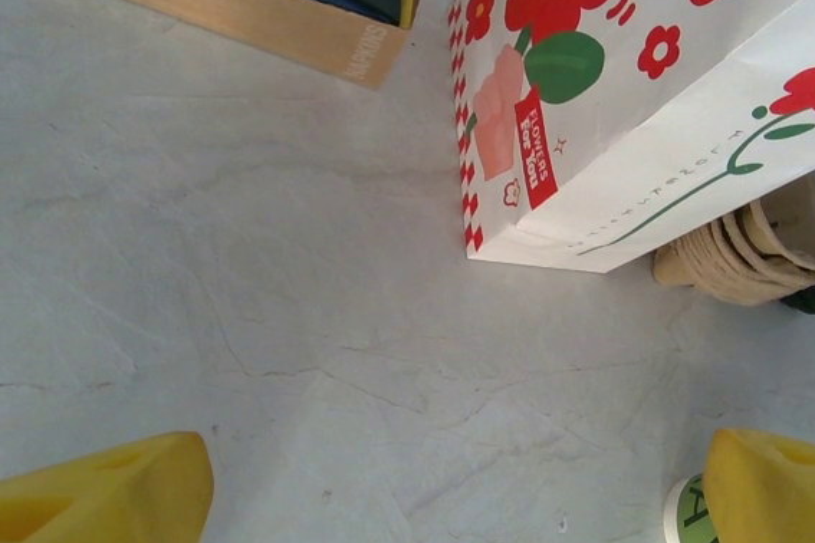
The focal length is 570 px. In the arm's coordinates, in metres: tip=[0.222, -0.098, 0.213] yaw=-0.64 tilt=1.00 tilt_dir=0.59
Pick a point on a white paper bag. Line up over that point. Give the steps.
White paper bag: at (666, 58)
Where the gripper would land: (246, 504)
Offset right in the picture: about 0.105 m
Offset up in the picture: about 0.154 m
Picture right, in the arm's axes = (cos(yaw), sin(yaw)) = (cos(-0.64), sin(-0.64)) = (0.802, -0.597)
Picture up, in the arm's axes = (-sin(yaw), cos(yaw)) = (0.597, 0.802)
Move = offset right * picture right + offset up * picture up = 0.105 * (0.802, -0.597) + 0.154 * (0.597, 0.802) = (0.176, 0.061) m
New position = tip + move = (0.222, -0.098) + (0.176, 0.061) = (0.398, -0.037) m
Length of the move = sqrt(0.176^2 + 0.061^2) = 0.186 m
Lined up before moving (within 0.02 m)? 0.186 >= 0.02, so no
